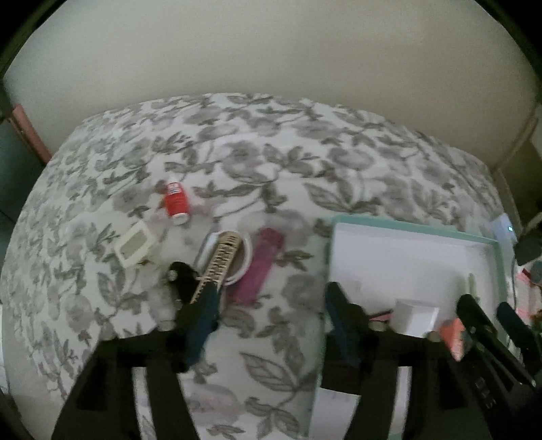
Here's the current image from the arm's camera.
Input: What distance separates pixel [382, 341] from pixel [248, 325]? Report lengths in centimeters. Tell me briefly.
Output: The distance of pixel [382, 341] from pixel [248, 325] is about 14.0 cm.
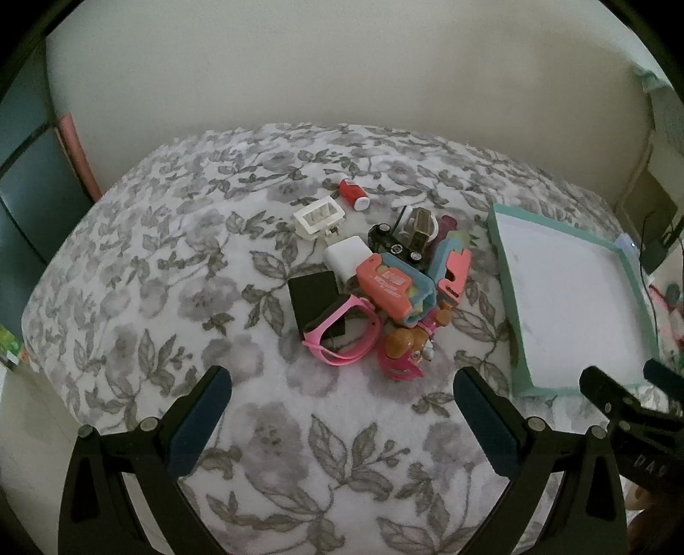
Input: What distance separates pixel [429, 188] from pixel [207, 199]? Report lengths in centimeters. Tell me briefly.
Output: The distance of pixel [429, 188] from pixel [207, 199] is about 34.1 cm.
